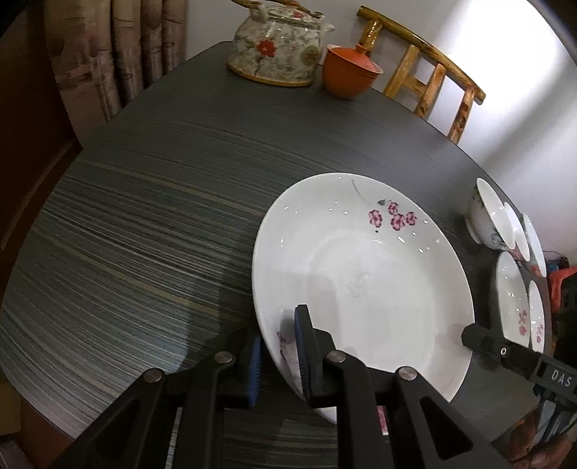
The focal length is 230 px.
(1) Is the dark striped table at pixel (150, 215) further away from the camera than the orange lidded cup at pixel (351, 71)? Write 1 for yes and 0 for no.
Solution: 0
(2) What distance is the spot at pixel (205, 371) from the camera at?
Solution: approximately 0.064 meters
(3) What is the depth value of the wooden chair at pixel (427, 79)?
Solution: approximately 0.429 meters
